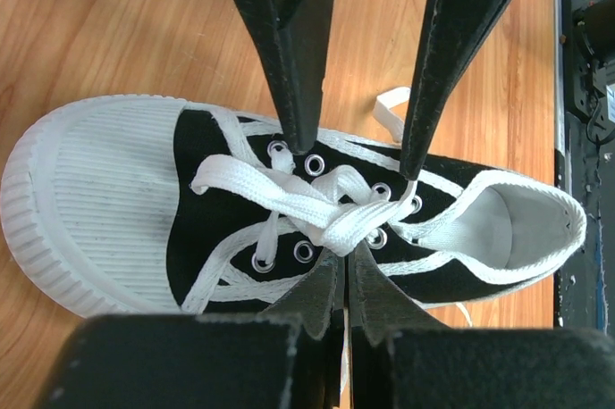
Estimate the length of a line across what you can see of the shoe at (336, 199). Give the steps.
Real size ≈ 22.1 cm
Endpoints: (0, 208), (564, 193)
Apparent size = √((564 - 0)² + (208 - 193)²) = 564 px
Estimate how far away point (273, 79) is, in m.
0.107
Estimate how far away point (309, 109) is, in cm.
12.3
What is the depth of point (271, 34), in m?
0.096
